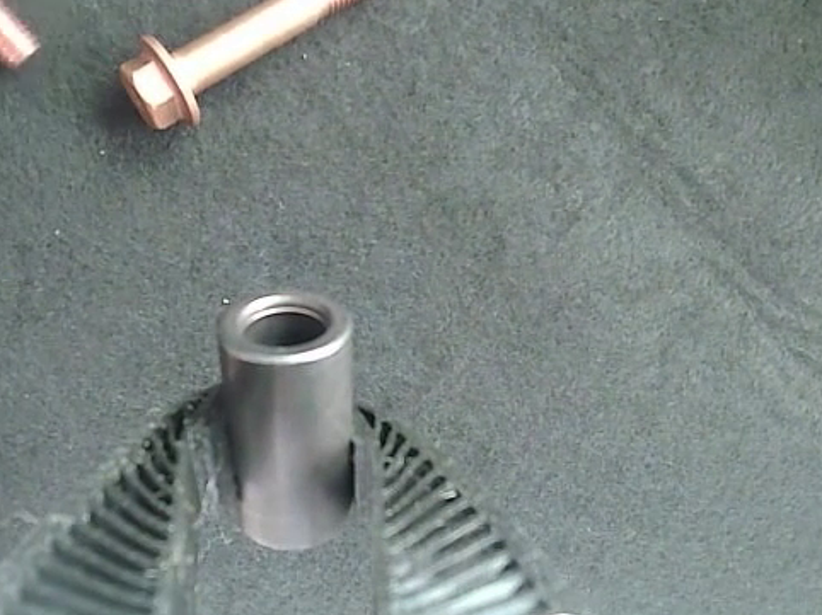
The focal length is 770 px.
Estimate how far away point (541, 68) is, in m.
0.21
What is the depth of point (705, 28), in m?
0.22
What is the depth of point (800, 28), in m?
0.23
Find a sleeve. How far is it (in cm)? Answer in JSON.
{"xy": [287, 392], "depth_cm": 10.5}
